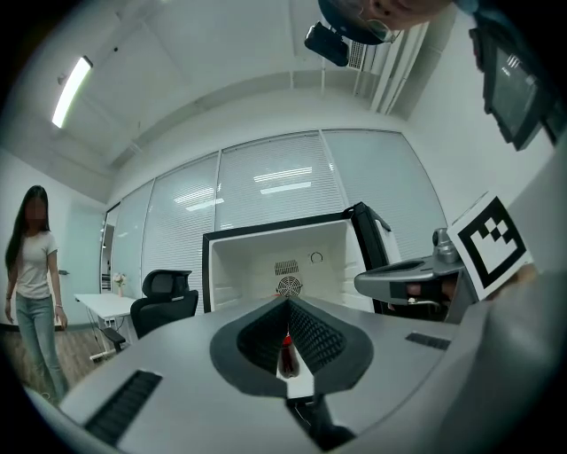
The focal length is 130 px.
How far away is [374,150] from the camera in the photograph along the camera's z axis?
40.78 inches

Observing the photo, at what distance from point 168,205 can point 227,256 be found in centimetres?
139.2

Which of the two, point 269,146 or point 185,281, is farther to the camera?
point 269,146

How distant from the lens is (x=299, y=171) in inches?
41.95

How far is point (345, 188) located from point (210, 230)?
1150 millimetres

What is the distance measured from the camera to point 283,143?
115.6 centimetres

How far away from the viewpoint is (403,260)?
80.6cm

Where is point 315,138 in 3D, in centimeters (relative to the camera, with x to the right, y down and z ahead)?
(30.9, -87.8, 113.1)

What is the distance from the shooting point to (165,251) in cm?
104.6

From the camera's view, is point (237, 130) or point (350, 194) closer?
point (350, 194)

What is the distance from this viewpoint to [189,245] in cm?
102.8

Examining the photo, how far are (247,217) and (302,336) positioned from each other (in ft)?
3.300

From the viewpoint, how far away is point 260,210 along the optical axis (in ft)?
3.365

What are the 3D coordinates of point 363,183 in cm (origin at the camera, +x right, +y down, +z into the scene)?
(65.7, -37.4, 97.5)

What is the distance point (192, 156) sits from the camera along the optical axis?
126.2cm

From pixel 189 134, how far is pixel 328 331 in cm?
234.7
